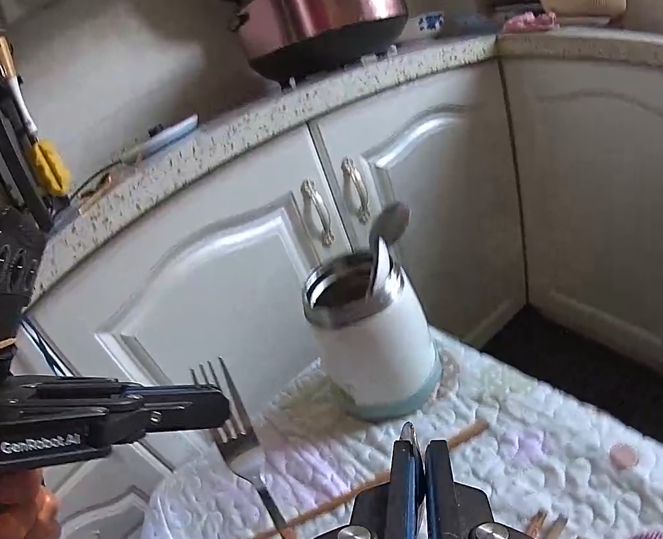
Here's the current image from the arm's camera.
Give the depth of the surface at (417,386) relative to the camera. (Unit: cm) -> 34.0
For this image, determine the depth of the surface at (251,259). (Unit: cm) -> 56.2
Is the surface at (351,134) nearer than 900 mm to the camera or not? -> Yes
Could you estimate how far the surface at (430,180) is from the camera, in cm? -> 70.4
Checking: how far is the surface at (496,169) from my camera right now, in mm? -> 797
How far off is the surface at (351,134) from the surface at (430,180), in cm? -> 18.9
